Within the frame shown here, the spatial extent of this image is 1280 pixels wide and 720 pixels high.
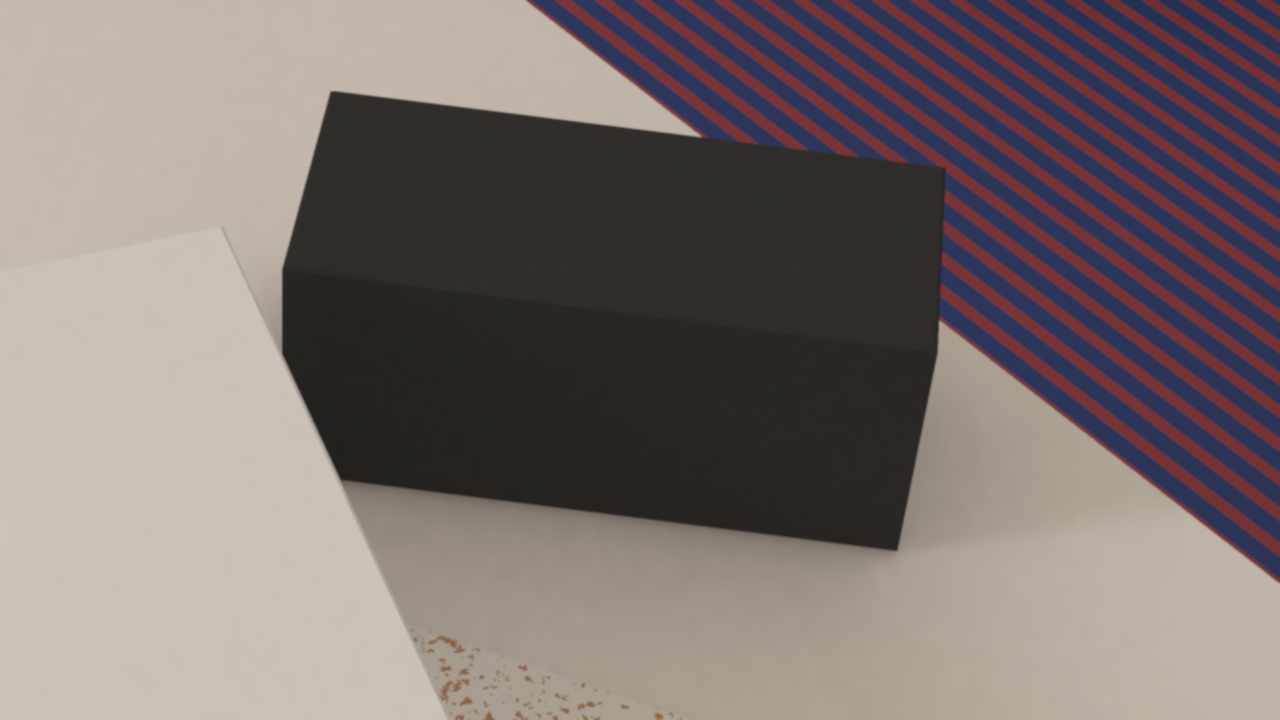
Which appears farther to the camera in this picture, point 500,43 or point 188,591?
point 500,43

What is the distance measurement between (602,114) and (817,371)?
15.5 cm

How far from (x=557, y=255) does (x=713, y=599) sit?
8.1 cm

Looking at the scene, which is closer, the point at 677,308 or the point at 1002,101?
the point at 677,308

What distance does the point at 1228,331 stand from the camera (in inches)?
67.28

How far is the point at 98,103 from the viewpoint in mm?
764

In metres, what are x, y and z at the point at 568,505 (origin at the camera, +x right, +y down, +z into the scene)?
(-0.015, 0.031, 0.677)

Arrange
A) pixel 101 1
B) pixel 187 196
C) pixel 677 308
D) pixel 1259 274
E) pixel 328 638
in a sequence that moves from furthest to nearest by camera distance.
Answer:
pixel 1259 274 → pixel 101 1 → pixel 187 196 → pixel 677 308 → pixel 328 638

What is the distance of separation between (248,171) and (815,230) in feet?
0.527

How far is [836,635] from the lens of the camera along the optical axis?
65.9cm

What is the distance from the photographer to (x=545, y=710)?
0.635 metres

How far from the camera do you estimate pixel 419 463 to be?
0.673m

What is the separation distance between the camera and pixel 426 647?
2.114ft

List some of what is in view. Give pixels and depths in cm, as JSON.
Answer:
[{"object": "box", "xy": [615, 318], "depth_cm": 63.8}]

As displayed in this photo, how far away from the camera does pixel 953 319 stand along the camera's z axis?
66.85 inches

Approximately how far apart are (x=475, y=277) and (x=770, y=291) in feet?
0.199

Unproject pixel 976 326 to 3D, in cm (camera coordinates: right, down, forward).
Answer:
(18.2, -1.8, 169.5)

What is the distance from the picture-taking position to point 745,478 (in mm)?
666
